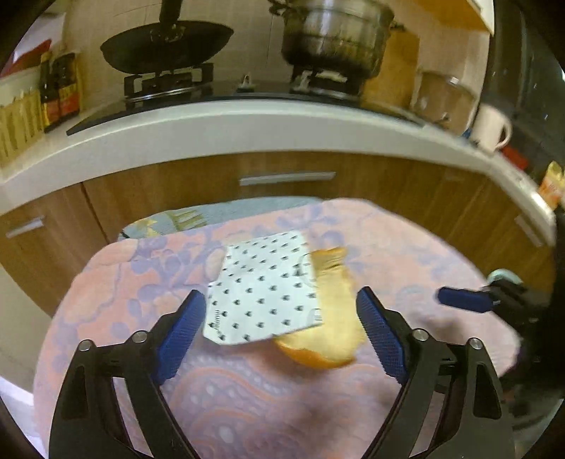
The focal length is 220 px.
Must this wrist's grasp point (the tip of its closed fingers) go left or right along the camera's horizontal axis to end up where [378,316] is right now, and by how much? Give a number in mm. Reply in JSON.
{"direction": "right", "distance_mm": 43}

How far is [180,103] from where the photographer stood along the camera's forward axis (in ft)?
0.80

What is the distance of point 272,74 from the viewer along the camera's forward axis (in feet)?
2.08

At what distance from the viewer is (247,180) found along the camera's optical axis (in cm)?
27.8

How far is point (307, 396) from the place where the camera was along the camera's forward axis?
11.9 cm

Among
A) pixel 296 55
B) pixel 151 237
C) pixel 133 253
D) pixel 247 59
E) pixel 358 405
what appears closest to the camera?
pixel 358 405

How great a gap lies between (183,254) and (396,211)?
0.46 meters

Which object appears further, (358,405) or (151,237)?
(151,237)

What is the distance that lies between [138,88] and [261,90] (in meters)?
0.32

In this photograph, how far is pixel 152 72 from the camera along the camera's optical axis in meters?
0.29

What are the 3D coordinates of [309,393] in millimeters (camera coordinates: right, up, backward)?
(19, -111, -121)

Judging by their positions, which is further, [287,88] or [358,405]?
[287,88]

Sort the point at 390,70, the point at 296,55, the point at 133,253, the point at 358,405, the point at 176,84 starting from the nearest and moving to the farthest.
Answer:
1. the point at 358,405
2. the point at 133,253
3. the point at 176,84
4. the point at 296,55
5. the point at 390,70

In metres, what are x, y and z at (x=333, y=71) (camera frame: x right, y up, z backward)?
(0.128, 0.403, -0.417)

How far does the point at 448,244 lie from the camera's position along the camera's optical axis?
0.72 m

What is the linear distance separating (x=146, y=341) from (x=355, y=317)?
141mm

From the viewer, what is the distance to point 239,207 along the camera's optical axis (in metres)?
0.25

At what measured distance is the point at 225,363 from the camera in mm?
130

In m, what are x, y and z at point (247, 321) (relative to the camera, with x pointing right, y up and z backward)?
(-0.020, -0.051, -0.119)

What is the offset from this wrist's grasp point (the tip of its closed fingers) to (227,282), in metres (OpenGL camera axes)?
(-0.036, 0.002, -0.010)

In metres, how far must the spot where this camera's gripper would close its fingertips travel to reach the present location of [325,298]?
0.05

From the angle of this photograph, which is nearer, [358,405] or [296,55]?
[358,405]

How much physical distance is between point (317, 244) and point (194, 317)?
149mm

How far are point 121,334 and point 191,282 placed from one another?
79 millimetres

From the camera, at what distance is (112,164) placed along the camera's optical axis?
188mm

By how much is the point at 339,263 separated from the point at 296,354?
0.08 m

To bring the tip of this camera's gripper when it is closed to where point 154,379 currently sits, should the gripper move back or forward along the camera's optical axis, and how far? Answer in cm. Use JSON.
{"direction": "back", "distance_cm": 7.9}
